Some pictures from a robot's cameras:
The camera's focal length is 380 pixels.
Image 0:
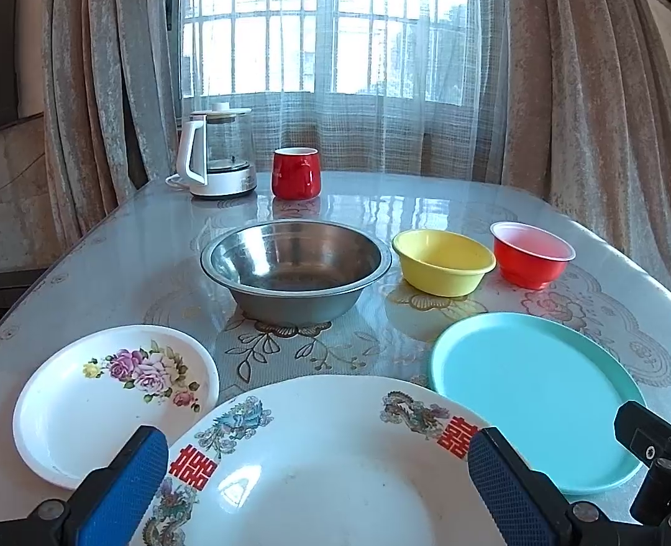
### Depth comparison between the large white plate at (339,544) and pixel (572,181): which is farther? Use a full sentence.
Of the large white plate at (339,544) and pixel (572,181), the camera is farther from pixel (572,181).

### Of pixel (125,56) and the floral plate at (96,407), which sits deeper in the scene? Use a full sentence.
Of the pair pixel (125,56) and the floral plate at (96,407), the one farther out is pixel (125,56).

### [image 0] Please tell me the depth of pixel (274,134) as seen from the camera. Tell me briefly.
Pixel (274,134) appears at a camera distance of 42.9 inches.

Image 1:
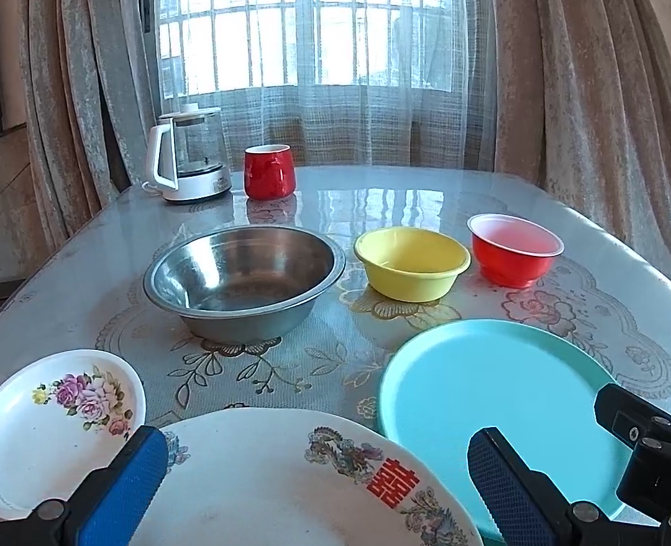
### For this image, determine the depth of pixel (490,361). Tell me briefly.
Pixel (490,361) lies at roughly 11.1 inches from the camera.

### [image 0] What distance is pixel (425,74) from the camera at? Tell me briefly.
The camera sees pixel (425,74) at a depth of 42.1 inches.

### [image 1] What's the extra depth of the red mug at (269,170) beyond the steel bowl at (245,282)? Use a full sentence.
The camera's distance to the red mug at (269,170) is greater than its distance to the steel bowl at (245,282) by 9.1 inches.

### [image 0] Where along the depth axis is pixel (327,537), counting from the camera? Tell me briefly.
Pixel (327,537) is at a depth of 6.2 inches.

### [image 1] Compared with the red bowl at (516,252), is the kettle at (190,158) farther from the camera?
yes

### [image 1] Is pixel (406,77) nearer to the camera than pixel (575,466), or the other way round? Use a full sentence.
Between pixel (406,77) and pixel (575,466), the nearer to the camera turns out to be pixel (575,466).

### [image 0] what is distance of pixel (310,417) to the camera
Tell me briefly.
The depth of pixel (310,417) is 8.2 inches.

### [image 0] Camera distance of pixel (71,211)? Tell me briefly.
The range from the camera to pixel (71,211) is 41.6 inches.

